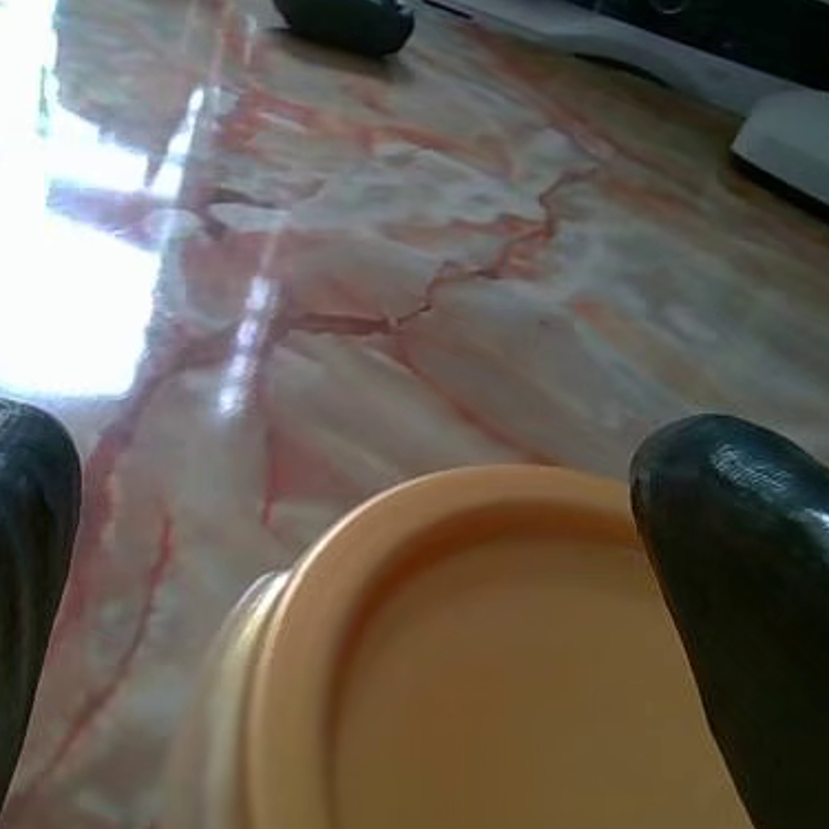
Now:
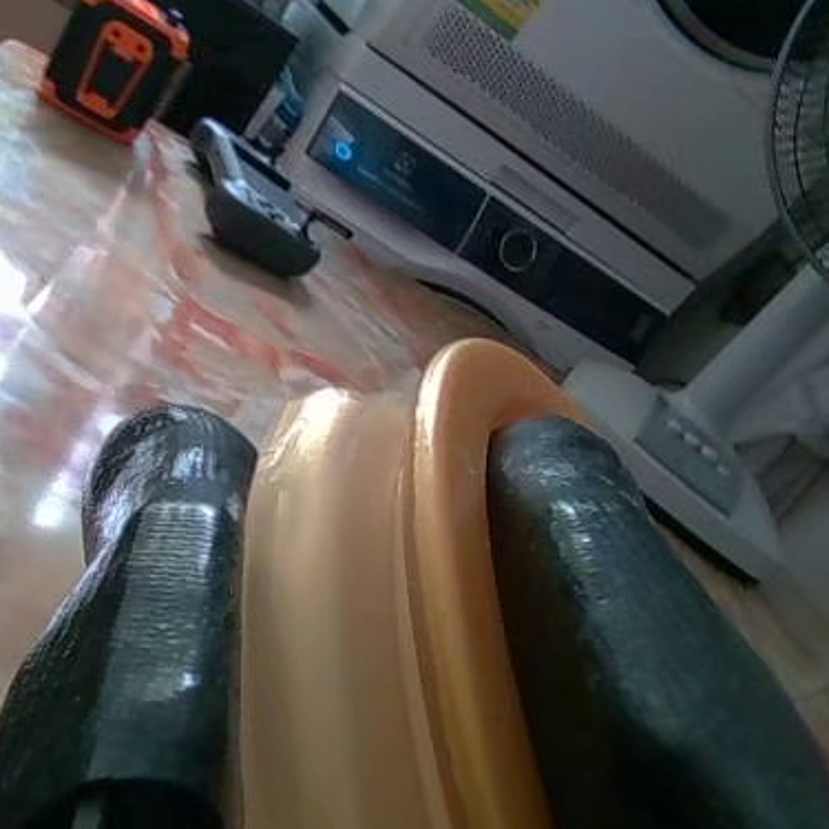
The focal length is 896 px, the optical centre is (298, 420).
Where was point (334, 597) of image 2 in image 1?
moved
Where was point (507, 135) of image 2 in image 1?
out of view
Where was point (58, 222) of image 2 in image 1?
[95, 34]
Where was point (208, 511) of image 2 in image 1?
on the gripper
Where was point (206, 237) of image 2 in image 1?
[278, 30]
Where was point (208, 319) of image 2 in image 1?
[281, 106]
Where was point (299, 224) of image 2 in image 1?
out of view
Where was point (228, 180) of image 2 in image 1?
out of view
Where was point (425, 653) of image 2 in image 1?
moved
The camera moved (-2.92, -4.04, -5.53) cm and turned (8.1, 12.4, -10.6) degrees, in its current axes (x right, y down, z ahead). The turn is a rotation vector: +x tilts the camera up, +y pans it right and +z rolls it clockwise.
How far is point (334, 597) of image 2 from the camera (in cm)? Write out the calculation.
Same point in image 1: it moved, so can't triangulate
Estimated depth ≈ 7.5 cm
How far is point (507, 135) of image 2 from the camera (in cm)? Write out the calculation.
Same point in image 1: out of view, so can't triangulate
Estimated depth ≈ 95.9 cm
